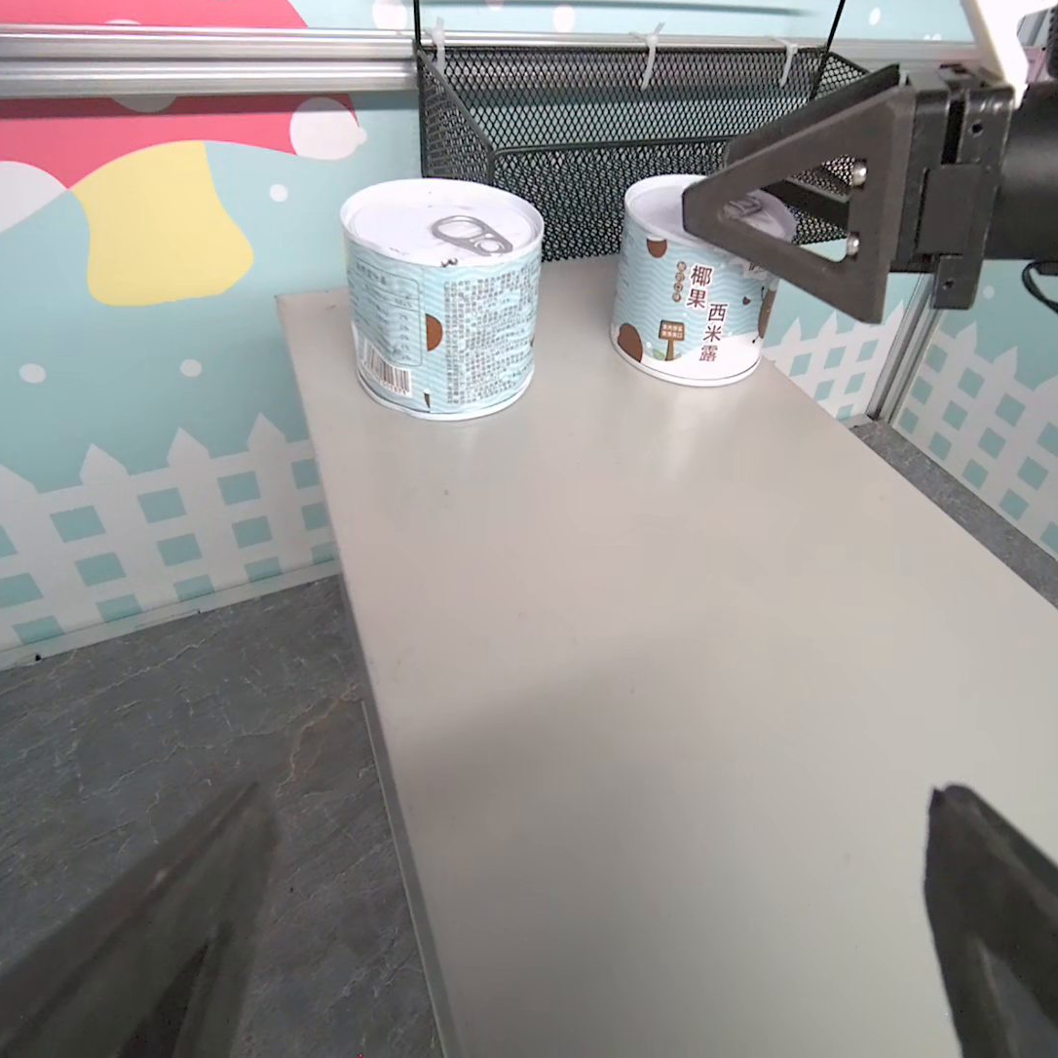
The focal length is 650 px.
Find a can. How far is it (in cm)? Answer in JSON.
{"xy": [441, 240], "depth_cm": 23.7}
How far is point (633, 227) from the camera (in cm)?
27.5
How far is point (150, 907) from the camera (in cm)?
7.4
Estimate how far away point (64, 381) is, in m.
0.478
